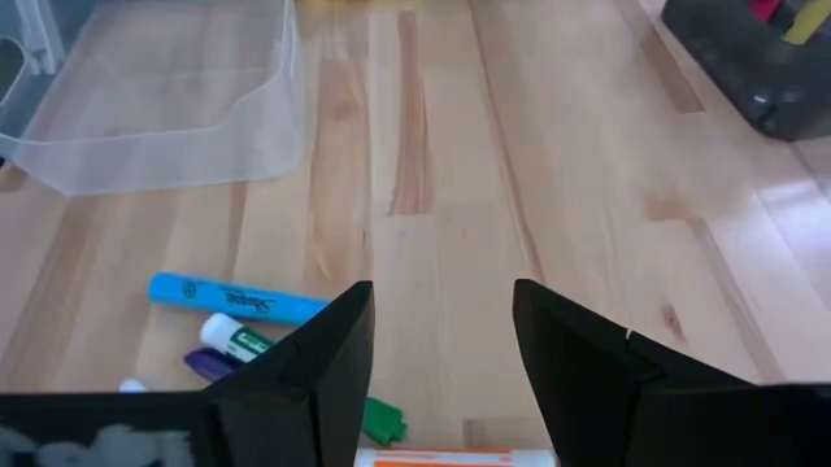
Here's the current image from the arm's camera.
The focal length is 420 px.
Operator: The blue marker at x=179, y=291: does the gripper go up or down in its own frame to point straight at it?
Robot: down
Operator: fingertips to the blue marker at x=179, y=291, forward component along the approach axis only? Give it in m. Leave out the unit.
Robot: 0.115
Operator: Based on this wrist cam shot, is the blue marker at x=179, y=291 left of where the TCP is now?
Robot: yep
